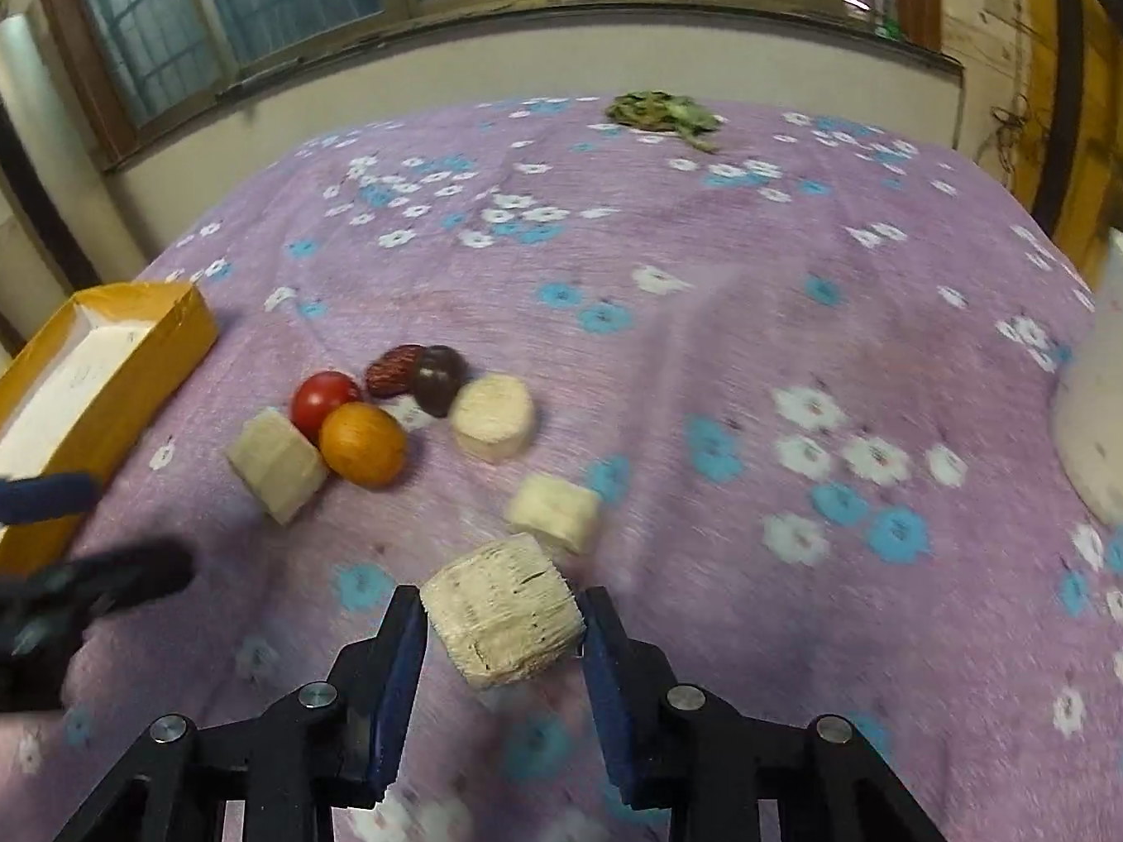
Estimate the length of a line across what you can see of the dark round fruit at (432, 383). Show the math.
True size ≈ 2.5 cm
Edge pixels: (421, 407), (451, 348)
Size in pixels = √((451 − 421)² + (407 − 348)²) = 66 px
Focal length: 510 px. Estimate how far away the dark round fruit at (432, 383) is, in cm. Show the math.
Depth = focal length × true size / size in pixels = 510 × 2.5 / 66 = 19.3 cm
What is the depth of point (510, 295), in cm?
23.8
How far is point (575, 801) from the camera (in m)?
0.11
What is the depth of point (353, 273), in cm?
28.8
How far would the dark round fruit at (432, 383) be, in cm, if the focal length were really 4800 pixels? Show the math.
Depth = focal length × true size / size in pixels = 4800 × 2.5 / 66 = 181.8 cm
